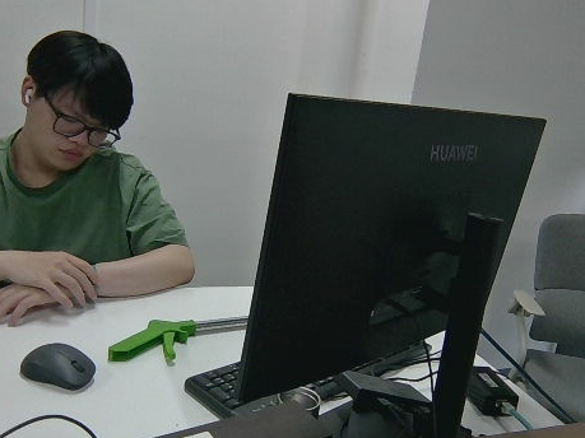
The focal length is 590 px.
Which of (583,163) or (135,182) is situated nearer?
(135,182)

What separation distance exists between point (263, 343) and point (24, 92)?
81.1cm

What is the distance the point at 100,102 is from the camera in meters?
1.094

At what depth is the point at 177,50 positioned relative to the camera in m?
2.276

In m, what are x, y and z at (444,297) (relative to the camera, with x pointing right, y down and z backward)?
(0.202, 0.104, -0.774)

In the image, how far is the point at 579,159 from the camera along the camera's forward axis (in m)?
2.225

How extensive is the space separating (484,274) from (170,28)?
1877mm

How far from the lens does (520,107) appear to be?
205.1cm

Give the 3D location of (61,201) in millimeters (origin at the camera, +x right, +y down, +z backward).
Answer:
(-463, -34, -1203)

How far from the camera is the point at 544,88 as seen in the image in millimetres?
2066

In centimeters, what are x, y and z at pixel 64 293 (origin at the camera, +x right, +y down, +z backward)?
(-38.9, 12.8, -101.5)

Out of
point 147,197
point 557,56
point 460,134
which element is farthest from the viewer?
point 557,56

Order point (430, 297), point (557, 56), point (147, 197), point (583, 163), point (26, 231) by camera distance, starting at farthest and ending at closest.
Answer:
1. point (583, 163)
2. point (557, 56)
3. point (147, 197)
4. point (26, 231)
5. point (430, 297)

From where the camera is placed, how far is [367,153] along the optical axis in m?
0.593

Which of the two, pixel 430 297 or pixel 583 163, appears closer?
pixel 430 297

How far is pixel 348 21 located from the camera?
210.0 centimetres

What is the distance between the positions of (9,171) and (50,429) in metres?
0.621

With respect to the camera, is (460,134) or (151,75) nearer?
(460,134)

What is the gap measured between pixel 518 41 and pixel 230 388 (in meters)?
1.641

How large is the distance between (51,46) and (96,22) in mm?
1165

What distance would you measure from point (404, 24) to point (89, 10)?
1.097m

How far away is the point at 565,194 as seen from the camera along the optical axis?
2253mm

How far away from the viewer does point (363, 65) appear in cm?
216.8
